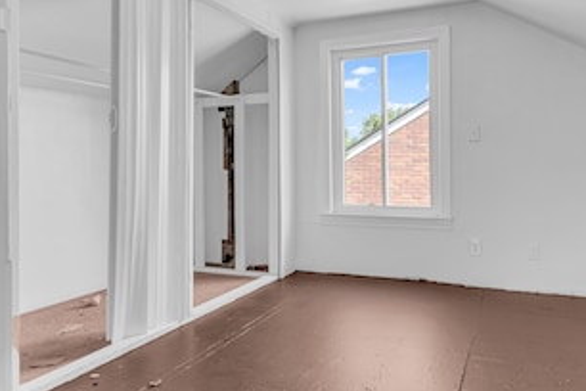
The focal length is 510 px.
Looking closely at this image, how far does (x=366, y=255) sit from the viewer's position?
4.57 m

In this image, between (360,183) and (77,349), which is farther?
(360,183)

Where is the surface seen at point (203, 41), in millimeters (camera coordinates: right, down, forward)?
(-732, -1275, 4108)

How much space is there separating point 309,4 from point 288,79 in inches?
28.5

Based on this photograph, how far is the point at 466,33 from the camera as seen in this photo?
13.4 feet

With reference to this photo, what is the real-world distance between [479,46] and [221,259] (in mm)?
3168

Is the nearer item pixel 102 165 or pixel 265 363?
pixel 265 363

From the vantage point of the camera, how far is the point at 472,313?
3527 millimetres

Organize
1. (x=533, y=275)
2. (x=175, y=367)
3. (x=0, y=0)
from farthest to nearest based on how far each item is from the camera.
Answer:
(x=533, y=275) > (x=175, y=367) > (x=0, y=0)

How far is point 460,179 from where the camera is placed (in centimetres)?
420

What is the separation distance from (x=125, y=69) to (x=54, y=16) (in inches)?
30.8

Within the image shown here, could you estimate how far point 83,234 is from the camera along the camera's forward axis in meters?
3.98

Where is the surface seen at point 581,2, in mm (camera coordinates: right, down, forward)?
(1619, -1090, 2843)

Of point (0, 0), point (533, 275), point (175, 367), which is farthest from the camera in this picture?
point (533, 275)

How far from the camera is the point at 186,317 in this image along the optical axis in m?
3.32

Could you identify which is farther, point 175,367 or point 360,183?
point 360,183

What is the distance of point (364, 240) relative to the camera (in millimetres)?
4568

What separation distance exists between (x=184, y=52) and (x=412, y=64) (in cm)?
211

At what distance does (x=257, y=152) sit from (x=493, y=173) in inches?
88.2

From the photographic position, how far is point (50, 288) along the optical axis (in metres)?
3.72

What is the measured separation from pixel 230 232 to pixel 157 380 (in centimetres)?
278

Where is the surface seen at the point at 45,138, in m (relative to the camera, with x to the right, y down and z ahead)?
(-1.78, -0.41, 3.62)

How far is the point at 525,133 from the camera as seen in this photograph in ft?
13.0
